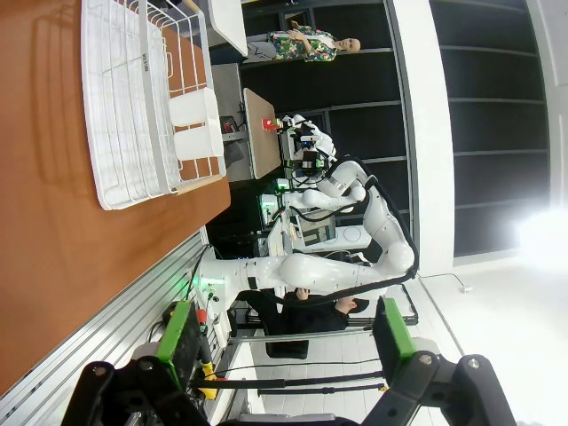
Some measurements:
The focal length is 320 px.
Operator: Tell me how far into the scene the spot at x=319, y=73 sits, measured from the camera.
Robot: 4.19 metres.
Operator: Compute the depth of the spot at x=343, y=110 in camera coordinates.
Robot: 4.30 metres.
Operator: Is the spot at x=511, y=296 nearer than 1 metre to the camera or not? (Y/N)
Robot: N.
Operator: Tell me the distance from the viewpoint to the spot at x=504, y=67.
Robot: 3.61 metres.
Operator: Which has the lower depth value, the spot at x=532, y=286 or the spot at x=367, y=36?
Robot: The spot at x=532, y=286.
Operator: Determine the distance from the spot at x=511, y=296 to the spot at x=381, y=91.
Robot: 3.27 metres.
